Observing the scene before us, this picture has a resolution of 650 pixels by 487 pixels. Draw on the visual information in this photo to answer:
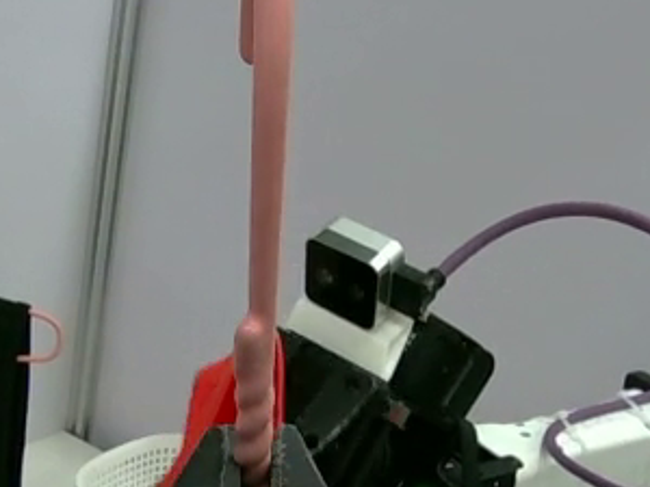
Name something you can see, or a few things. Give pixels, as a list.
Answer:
- pink hanger (265,141)

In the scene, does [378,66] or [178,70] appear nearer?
[378,66]

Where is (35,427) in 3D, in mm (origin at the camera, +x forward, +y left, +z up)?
(1211, 432, -274)

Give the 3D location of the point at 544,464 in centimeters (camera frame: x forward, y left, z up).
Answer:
(52.7, -13.6, -13.7)

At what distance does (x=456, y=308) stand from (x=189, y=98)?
0.445m

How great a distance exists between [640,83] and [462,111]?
0.180 metres

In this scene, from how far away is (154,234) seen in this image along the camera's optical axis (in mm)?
1180

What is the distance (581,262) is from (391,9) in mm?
350

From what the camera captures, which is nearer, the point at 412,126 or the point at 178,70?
the point at 412,126

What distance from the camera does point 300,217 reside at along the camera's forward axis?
1.069 meters

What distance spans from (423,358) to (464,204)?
0.542 m

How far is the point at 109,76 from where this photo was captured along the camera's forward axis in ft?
3.791

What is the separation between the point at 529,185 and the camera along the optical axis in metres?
0.937

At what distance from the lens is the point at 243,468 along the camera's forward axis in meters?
0.117

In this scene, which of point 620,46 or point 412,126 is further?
point 412,126

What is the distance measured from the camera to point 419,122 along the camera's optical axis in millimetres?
987

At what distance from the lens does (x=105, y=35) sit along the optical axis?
1133 mm

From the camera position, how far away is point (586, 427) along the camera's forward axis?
567mm
